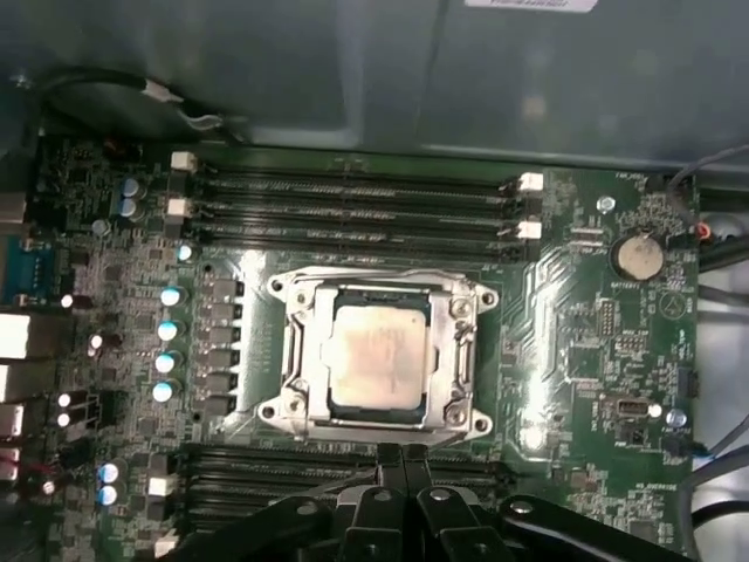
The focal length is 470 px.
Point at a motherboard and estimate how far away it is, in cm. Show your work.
Pixel: (274, 310)
Edges: (62, 350), (694, 350)
Apparent span = 694 - 62 = 632 px
True span ≈ 28.3 cm
Distance = focal length × true span / apparent span = 470 × 28.3 / 632 = 21.0 cm
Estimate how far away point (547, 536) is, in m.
0.098
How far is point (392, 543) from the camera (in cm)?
8.7
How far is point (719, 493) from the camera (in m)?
0.216
